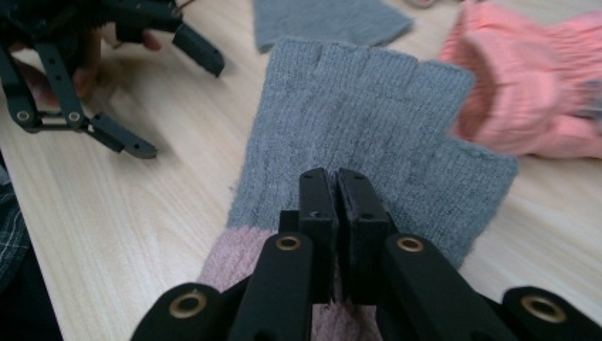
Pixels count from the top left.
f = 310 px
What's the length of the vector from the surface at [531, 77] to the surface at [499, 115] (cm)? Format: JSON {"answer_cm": 2.1}
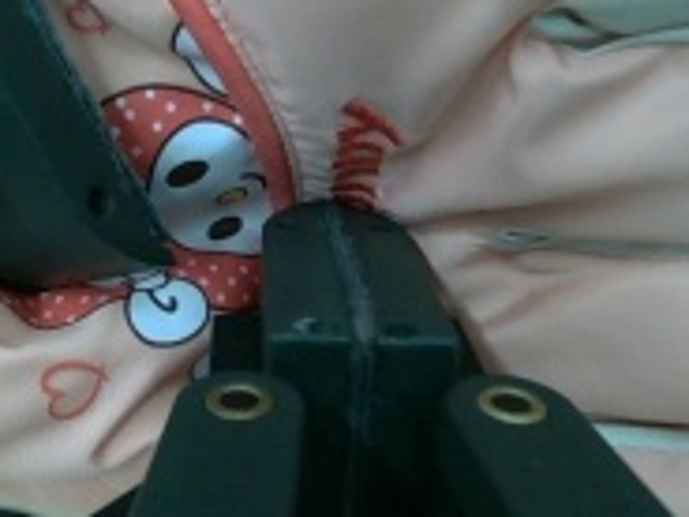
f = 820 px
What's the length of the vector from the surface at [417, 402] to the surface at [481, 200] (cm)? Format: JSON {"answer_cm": 3.5}
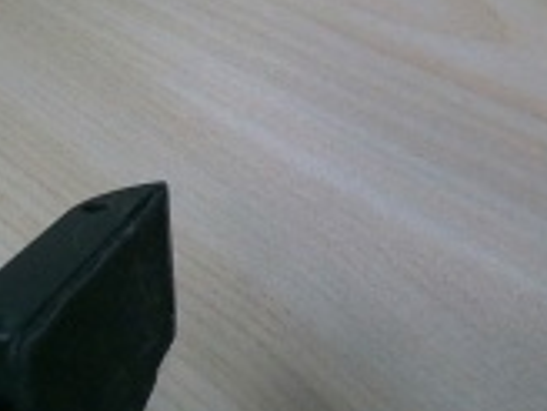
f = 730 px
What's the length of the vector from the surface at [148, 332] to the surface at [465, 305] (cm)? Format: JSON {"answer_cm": 5.6}
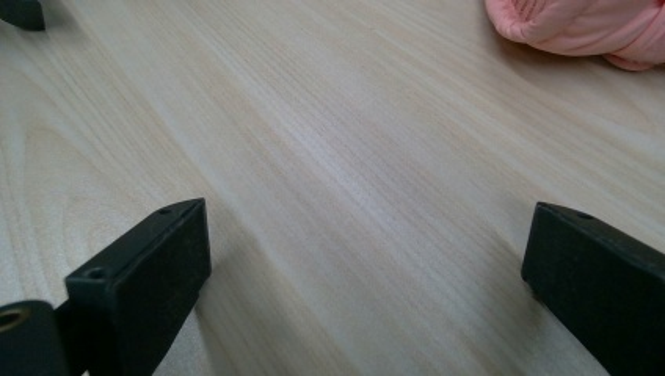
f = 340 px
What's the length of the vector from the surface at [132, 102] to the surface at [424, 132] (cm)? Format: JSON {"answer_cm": 10.9}
